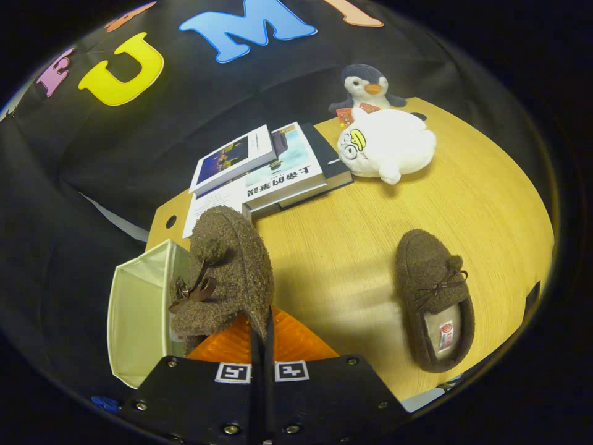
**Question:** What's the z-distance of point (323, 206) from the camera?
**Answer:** Roughly 38.7 cm.

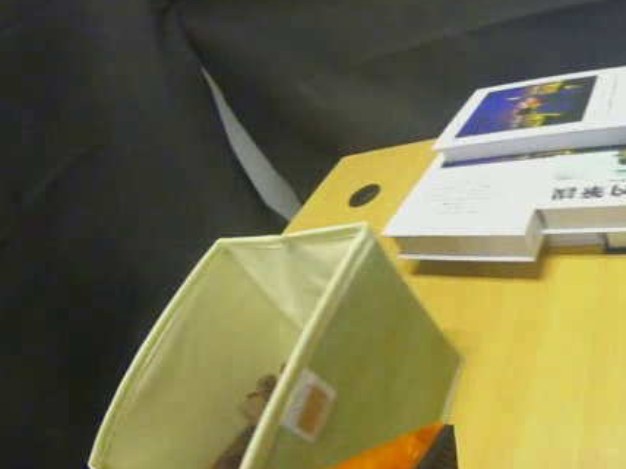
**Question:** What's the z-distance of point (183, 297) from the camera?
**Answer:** Roughly 42.5 cm.

